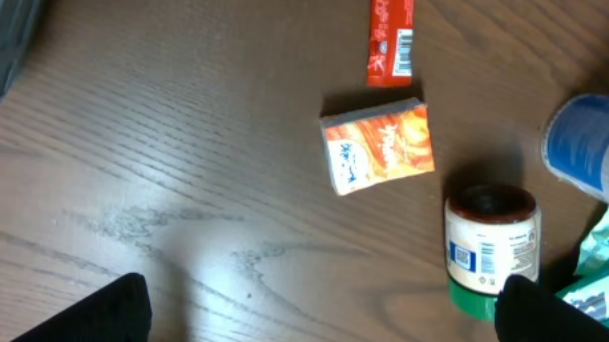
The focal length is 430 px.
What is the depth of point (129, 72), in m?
0.285
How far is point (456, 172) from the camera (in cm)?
34.7
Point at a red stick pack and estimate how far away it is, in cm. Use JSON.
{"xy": [391, 41], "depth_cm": 29.7}
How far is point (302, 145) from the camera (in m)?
0.319
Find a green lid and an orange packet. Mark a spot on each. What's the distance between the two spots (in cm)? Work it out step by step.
Green lid: at (474, 304), depth ≈ 32.1 cm
Orange packet: at (376, 139), depth ≈ 29.3 cm
Difference across the image ≈ 14.4 cm
Depth difference = 32.1 - 29.3 = 2.8 cm
Straight-line distance = sqrt(difference across the image^2 + depth difference^2) = sqrt(14.4^2 + 2.8^2) = 14.7 cm
